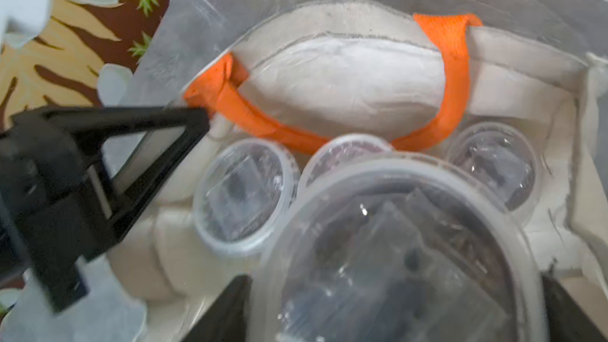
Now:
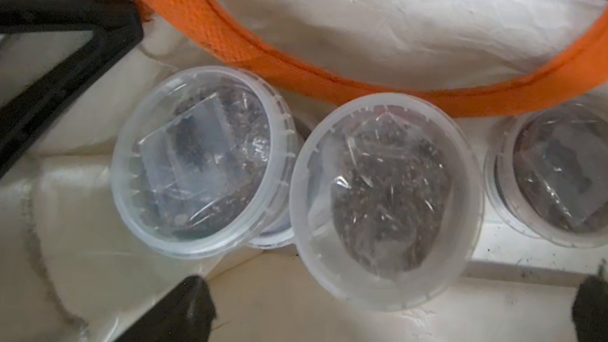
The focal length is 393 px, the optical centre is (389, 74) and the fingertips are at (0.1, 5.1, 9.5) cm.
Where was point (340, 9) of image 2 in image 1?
[325, 93]
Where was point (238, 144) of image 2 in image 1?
[265, 183]
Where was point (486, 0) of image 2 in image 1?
[399, 67]
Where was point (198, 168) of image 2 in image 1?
[243, 202]
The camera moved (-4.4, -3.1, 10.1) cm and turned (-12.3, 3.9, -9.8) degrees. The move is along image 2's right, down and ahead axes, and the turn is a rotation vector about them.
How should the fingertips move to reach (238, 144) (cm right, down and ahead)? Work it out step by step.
In image 1: (265, 183)
Lens distortion: small, but non-square pixels can throw off triangulation
Estimated depth: about 15.4 cm
Right of the camera: about -5.9 cm
Down from the camera: about 2.5 cm
From the fingertips = (right, down, depth) - fingertips = (-5.9, 2.5, 15.4) - (0.1, 5.1, 9.5) = (-6.0, -2.6, 5.9) cm
Is that point where the fingertips would close? no
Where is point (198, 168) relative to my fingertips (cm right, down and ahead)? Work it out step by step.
In image 1: (243, 202)
Lens distortion: small, but non-square pixels can throw off triangulation
Estimated depth: about 15.3 cm
Right of the camera: about -7.4 cm
Down from the camera: about 3.4 cm
From the fingertips = (right, down, depth) - fingertips = (-7.4, 3.4, 15.3) - (0.1, 5.1, 9.5) = (-7.5, -1.7, 5.8) cm
Is that point where the fingertips would close? no
